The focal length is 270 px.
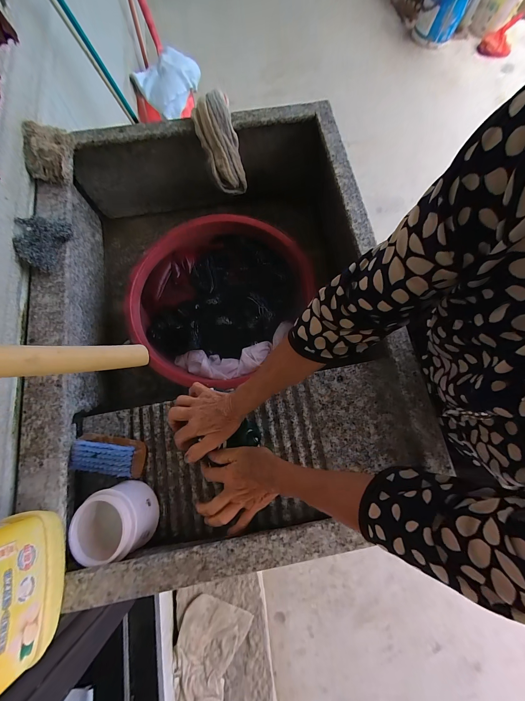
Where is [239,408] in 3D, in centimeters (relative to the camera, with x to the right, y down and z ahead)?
(-3.2, 8.2, 38.6)

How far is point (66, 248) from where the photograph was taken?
1.562 ft

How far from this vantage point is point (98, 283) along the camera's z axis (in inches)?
25.17

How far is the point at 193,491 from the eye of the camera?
1.445 ft

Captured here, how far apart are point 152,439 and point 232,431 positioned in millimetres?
170

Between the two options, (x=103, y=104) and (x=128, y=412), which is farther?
(x=103, y=104)

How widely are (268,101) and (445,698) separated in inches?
119.51

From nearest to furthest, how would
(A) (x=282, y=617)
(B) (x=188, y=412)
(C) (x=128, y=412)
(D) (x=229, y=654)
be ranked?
(B) (x=188, y=412), (C) (x=128, y=412), (D) (x=229, y=654), (A) (x=282, y=617)

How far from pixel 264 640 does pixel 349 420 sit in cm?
91.2

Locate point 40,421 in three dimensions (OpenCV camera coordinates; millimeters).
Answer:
(-321, 102, 394)

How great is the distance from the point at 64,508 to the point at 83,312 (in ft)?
1.22

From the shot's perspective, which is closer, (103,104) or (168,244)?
(168,244)

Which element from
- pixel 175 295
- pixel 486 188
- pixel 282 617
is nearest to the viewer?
pixel 486 188

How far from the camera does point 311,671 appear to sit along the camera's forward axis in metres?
0.88

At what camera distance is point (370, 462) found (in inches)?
16.21

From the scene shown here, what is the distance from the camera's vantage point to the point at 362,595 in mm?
979

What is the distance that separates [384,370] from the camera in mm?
442

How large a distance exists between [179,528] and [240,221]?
587 mm

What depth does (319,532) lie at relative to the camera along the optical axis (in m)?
0.35

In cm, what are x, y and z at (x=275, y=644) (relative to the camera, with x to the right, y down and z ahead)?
(4.1, 95.0, 88.4)

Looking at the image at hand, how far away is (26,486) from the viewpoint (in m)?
0.37

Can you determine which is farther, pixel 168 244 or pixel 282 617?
pixel 282 617

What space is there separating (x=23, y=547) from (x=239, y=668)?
0.93 metres
